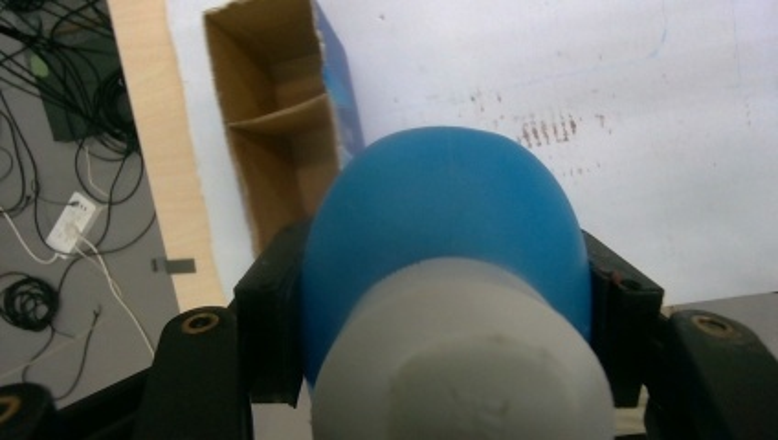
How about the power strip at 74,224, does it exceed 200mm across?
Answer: no
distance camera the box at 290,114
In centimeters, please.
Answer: 36.2cm
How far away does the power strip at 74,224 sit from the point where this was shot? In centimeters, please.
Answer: 131.7cm
